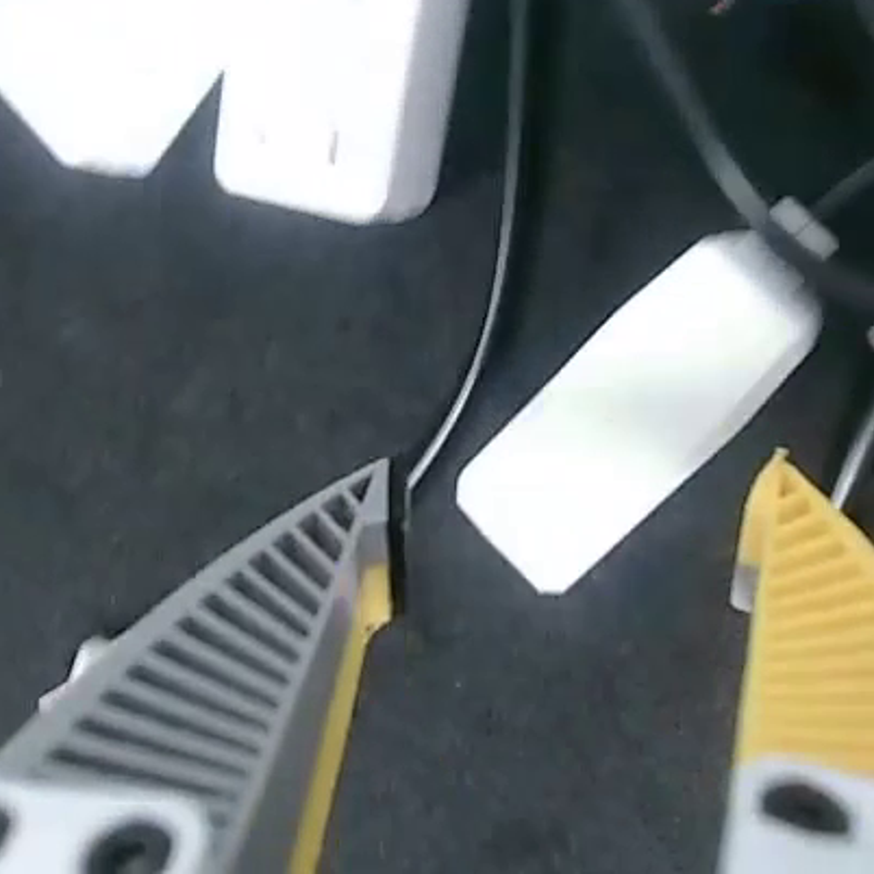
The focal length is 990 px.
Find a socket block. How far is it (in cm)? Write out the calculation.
Pixel: (635, 394)
Endpoints: (498, 550), (784, 264)
Size in pixels = sqrt((784 - 498)^2 + (550 - 264)^2) = 404 px
Real size ≈ 5.3 cm
Distance from the camera = focal length * real size / size in pixels = 990 * 5.3 / 404 = 13.0 cm
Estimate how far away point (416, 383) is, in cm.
16.6
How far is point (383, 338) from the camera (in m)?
0.167
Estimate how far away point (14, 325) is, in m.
0.195
